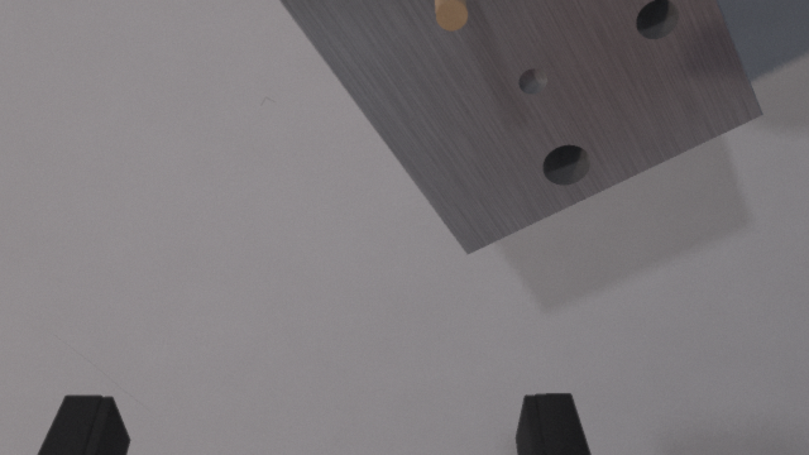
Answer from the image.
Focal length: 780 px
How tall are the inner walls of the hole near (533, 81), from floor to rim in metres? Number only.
0.004
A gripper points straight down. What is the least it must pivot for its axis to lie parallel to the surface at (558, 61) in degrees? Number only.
90
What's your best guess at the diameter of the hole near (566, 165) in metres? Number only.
0.013
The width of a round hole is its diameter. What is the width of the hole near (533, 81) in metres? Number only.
0.007
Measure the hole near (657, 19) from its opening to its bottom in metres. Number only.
0.015
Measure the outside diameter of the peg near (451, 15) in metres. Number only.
0.006
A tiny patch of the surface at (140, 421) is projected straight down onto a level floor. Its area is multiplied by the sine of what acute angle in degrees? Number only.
90
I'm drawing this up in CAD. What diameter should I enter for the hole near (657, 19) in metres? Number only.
0.010
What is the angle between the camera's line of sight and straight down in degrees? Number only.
37
